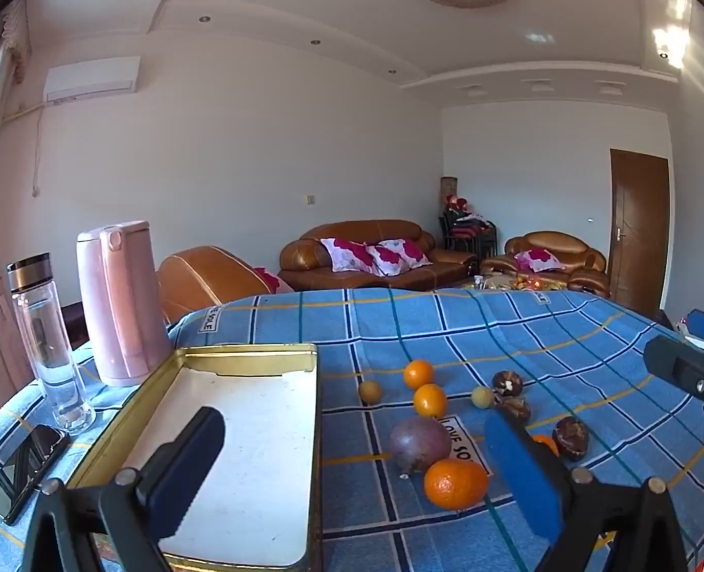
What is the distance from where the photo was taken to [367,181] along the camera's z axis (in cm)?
350.6

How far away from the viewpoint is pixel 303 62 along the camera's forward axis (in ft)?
8.735

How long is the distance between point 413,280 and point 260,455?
2550 millimetres

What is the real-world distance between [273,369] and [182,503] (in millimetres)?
325

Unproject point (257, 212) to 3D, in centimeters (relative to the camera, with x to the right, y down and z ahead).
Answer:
(-84.2, -67.7, 268.5)

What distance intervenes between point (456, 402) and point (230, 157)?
2693mm

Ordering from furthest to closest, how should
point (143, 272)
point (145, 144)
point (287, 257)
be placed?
point (287, 257) > point (145, 144) > point (143, 272)

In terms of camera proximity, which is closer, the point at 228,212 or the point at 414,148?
the point at 228,212

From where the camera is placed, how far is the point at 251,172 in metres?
2.566

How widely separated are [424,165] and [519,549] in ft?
15.002

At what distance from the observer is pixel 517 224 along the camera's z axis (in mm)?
3859

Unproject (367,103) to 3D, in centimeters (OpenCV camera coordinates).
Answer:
(18.8, -224.2, 333.9)

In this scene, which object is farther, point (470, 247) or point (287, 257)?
point (470, 247)

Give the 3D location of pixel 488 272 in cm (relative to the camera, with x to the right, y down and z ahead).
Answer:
(151.8, -17.5, 325.7)

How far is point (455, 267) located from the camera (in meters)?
3.262

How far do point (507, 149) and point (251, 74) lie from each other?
11.235 ft

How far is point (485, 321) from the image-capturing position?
0.499 m

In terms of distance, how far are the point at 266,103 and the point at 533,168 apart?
3423 mm

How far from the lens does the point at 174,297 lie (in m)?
1.522

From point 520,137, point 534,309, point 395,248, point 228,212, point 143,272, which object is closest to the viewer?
point 143,272

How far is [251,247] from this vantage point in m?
2.688

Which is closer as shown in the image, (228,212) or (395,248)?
(228,212)

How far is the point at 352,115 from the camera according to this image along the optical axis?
3.219m
